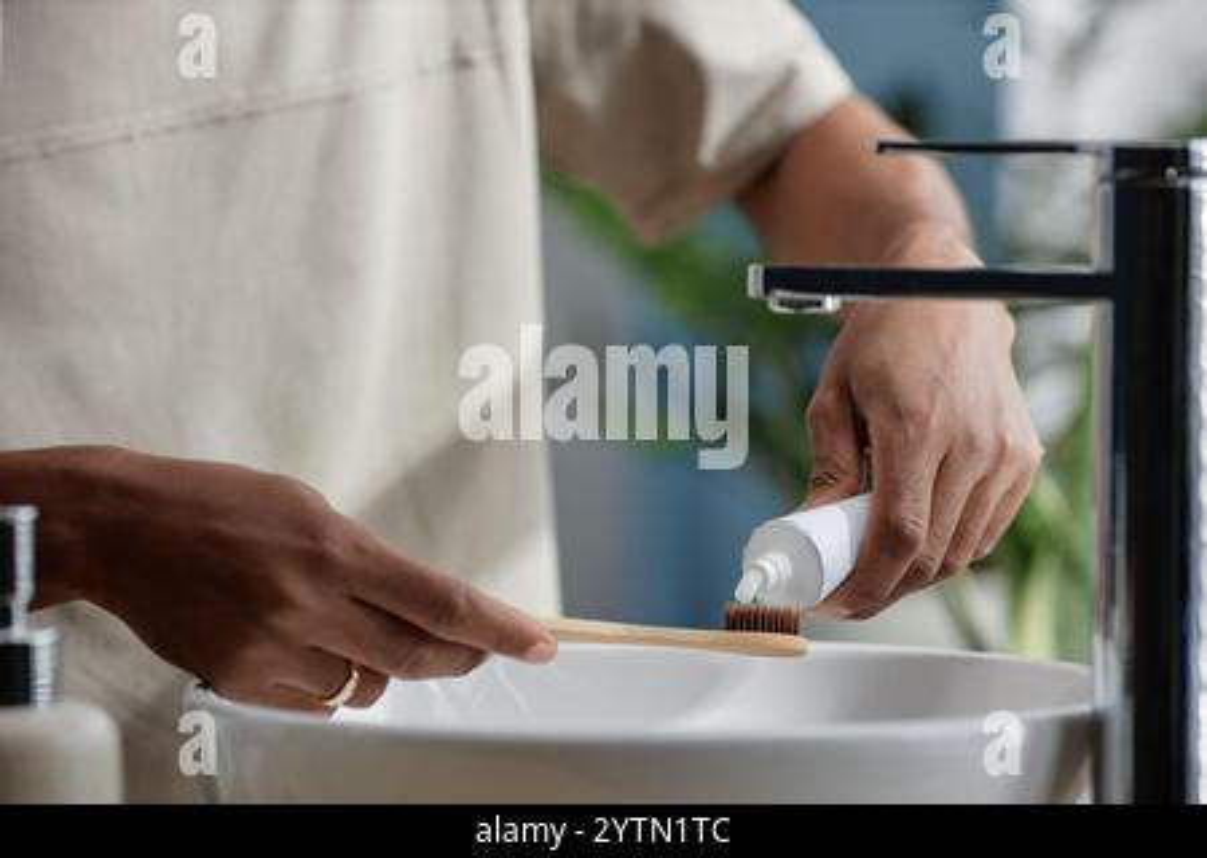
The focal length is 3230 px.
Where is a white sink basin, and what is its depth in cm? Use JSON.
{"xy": [679, 733], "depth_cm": 110.6}
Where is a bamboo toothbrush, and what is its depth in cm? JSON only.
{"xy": [730, 639], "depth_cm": 127.9}
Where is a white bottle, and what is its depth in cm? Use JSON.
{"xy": [803, 553], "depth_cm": 127.6}
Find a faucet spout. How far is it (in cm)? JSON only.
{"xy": [921, 285], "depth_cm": 117.0}
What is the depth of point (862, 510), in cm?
133.6
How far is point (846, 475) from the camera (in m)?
1.406
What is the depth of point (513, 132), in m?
1.747
